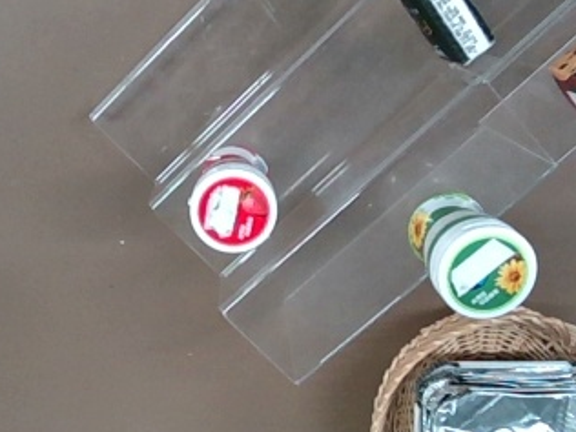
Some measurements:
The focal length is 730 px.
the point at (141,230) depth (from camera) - 59.7 cm
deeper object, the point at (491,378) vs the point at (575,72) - the point at (491,378)
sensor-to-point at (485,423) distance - 59.6 cm
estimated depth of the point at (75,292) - 60.8 cm
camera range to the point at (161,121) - 57.2 cm
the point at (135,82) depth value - 55.9 cm
